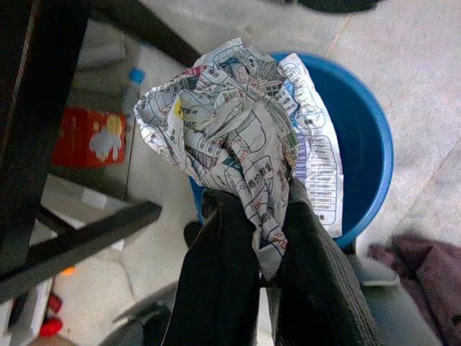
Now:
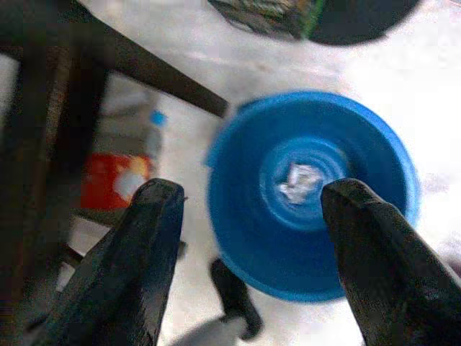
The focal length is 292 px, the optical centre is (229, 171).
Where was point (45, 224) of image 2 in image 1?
[17, 172]
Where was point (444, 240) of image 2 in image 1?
[405, 212]
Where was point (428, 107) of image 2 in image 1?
[407, 84]
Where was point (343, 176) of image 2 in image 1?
hidden
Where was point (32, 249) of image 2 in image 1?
[4, 196]
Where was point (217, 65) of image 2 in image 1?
[203, 23]
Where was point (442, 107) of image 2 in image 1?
[420, 85]
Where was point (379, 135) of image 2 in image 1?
[362, 104]
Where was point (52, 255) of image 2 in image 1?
[25, 205]
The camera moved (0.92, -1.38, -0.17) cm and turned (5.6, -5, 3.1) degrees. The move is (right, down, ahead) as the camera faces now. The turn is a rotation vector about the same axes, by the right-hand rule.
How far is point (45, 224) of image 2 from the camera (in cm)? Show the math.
In image 1: (17, 172)
Lens distortion: small
Without the rotation = (17, 172) rotated by (-5.6, 5, -3.1) degrees = (54, 210)
Parallax in y = 210 − 224 = -14 px
Pixels from centre = 210 − 171 = 39 px
Depth = (focal length × move down − pixels from centre × move ahead) ÷ parallax = (292 × (-1.38) − 39 × (-0.17)) ÷ (-14) = (-402.96 − (-6.63)) ÷ (-14) = -396.33 ÷ (-14) = 28.3 cm
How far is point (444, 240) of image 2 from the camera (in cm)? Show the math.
In image 1: (405, 212)
Lens distortion: small
Without the rotation = (405, 212) rotated by (-5.6, 5, -3.1) degrees = (448, 234)
Parallax in y = 234 − 240 = -6 px, too small to triangulate
Depth by eye ≈ 53.6 cm
